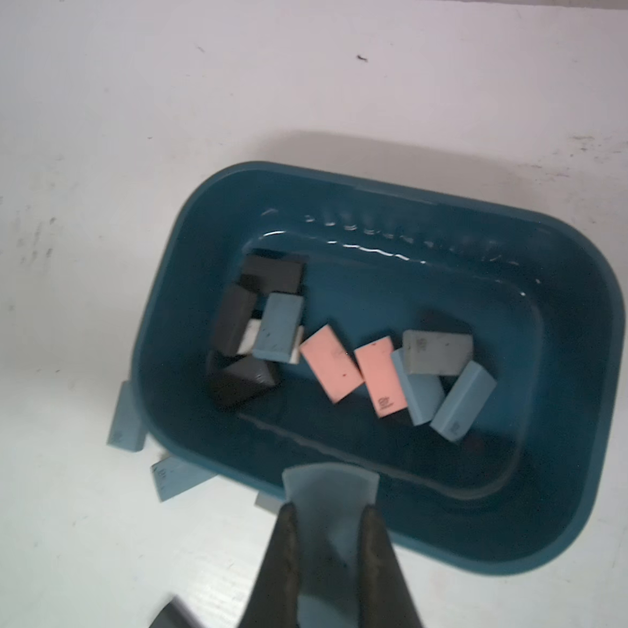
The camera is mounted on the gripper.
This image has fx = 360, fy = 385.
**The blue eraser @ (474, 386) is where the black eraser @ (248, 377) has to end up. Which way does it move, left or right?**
Right

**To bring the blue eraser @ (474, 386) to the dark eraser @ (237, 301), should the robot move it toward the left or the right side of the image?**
Left

